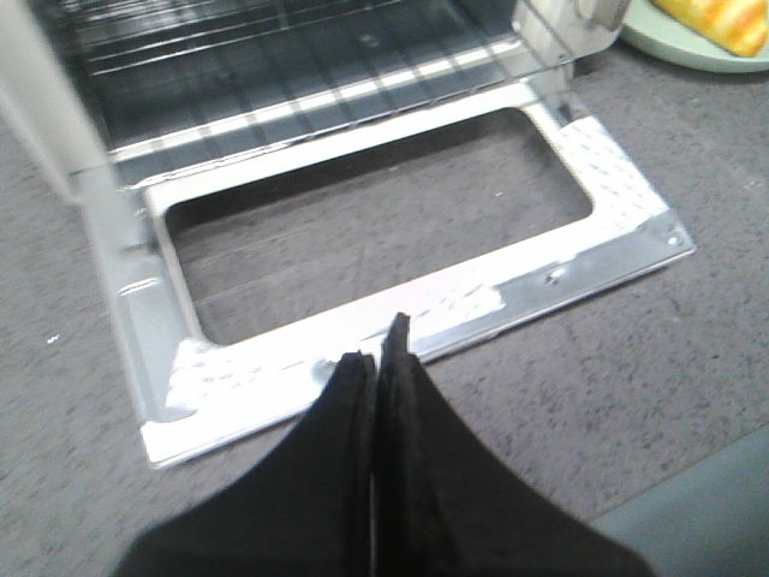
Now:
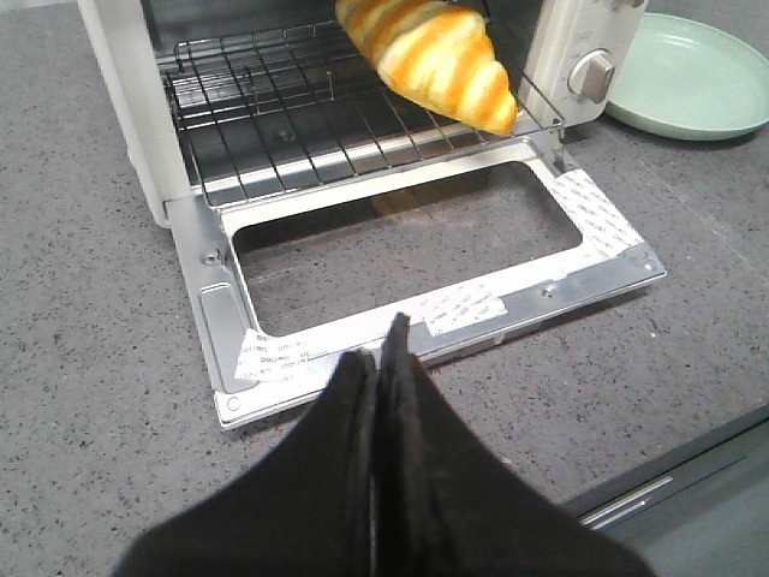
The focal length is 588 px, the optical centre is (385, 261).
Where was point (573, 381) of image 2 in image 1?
[582, 380]
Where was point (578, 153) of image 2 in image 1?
[585, 90]
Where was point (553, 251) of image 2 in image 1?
[557, 219]
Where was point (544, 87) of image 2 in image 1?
[547, 11]
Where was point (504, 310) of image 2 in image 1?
[500, 303]
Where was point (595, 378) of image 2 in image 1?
[608, 375]
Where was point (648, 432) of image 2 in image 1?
[670, 441]
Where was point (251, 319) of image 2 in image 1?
[189, 323]
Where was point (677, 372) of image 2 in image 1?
[703, 364]
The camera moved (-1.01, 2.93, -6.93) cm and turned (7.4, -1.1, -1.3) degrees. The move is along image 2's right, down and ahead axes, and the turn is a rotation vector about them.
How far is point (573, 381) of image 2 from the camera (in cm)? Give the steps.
In image 1: (582, 380)
Lens distortion: small
Without the rotation = (582, 380) rotated by (-7.4, 1.1, 1.3) degrees = (598, 468)
Shift in y = 468 − 381 = 87 px
Pixels from centre = 468 − 261 = 207 px
Depth = (focal length × move down − pixels from centre × move ahead) / shift = (588 × 2.93 − 207 × (-6.93)) / 87 = (1722.84 − (-1434.51)) / 87 = 3157.35 / 87 = 36.3 cm
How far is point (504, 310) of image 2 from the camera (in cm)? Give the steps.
In image 1: (500, 303)
Lens distortion: small
Without the rotation = (500, 303) rotated by (-7.4, 1.1, 1.3) degrees = (512, 384)
Shift in y = 384 − 310 = 74 px
Pixels from centre = 384 − 261 = 123 px
Depth = (focal length × move down − pixels from centre × move ahead) / shift = (588 × 2.93 − 123 × (-6.93)) / 74 = (1722.84 − (-852.39)) / 74 = 2575.23 / 74 = 34.8 cm
